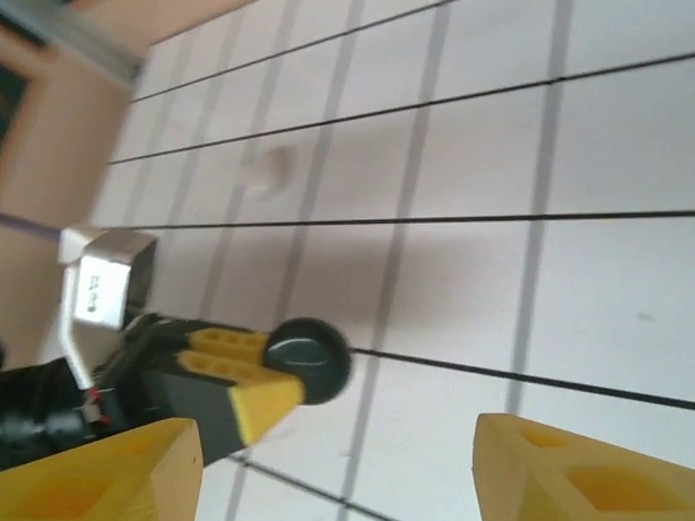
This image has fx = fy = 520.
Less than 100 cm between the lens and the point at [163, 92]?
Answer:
Yep
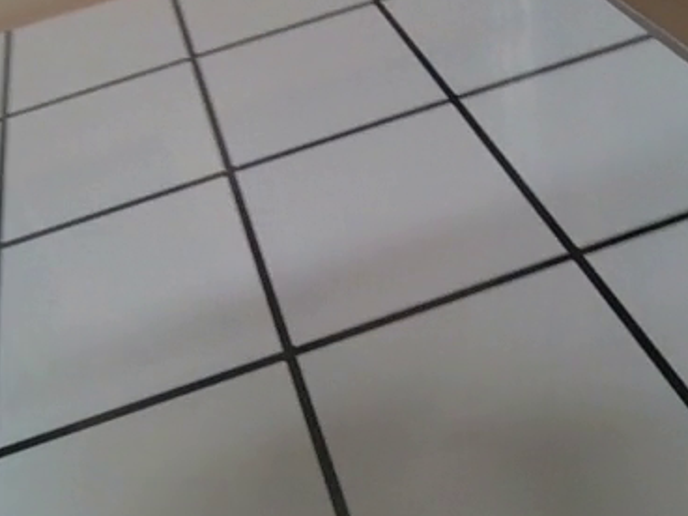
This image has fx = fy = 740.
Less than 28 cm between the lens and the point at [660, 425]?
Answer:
Yep
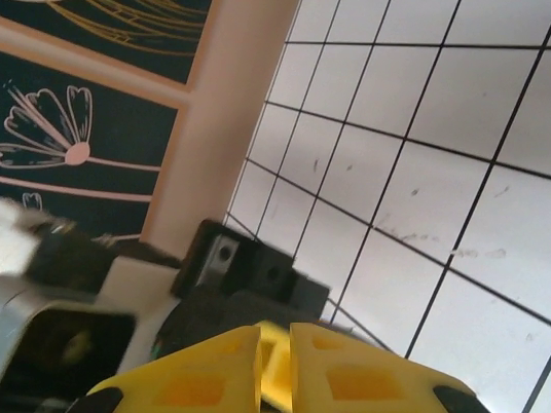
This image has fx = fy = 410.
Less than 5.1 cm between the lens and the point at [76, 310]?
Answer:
Nope
